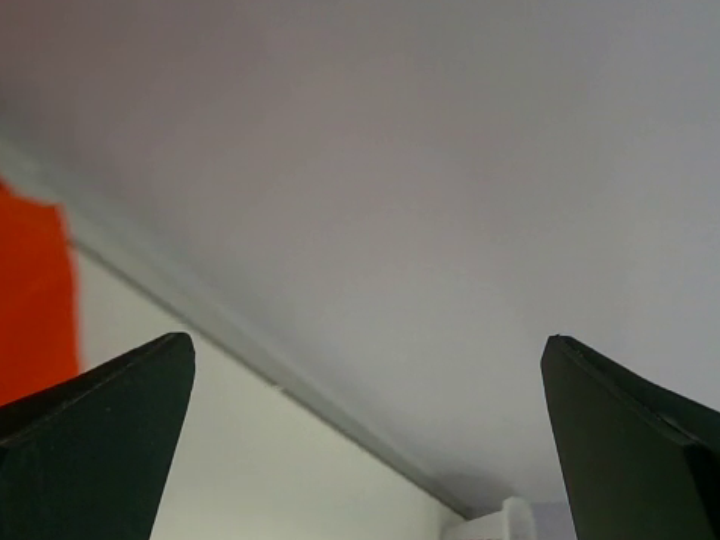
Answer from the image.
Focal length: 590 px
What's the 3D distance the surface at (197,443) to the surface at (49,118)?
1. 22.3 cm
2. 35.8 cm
1
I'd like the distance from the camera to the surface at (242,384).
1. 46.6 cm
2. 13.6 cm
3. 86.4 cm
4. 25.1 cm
1
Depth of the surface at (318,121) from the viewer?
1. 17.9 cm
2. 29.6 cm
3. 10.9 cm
2
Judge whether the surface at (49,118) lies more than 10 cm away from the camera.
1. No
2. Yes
2
